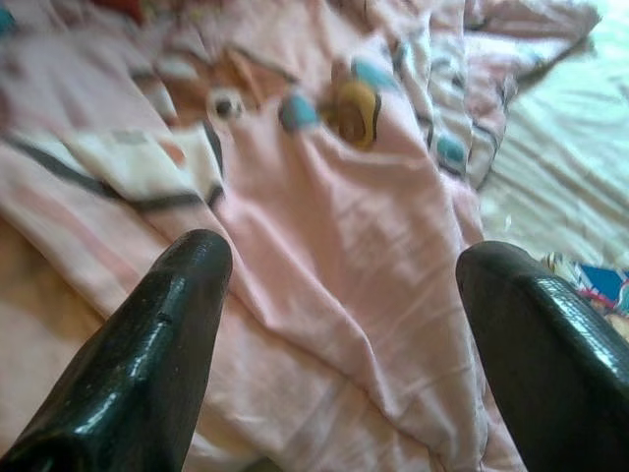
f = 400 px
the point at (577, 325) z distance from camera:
2.4 in
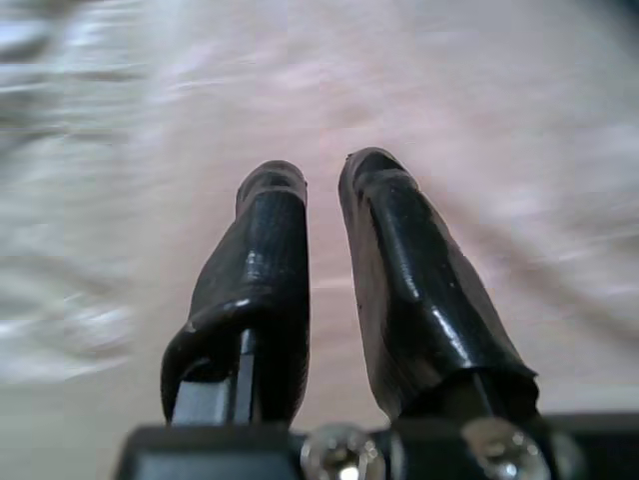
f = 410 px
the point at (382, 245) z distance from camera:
2.6 in
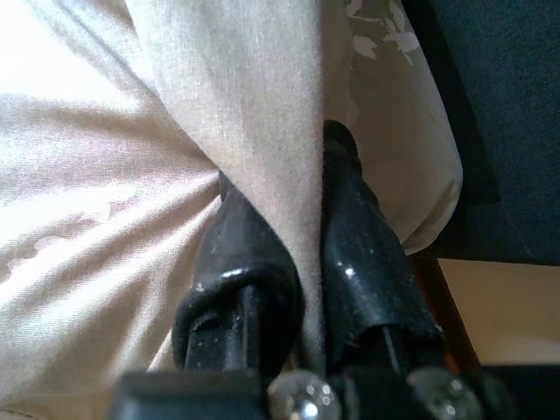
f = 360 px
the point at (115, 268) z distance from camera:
3.6 in
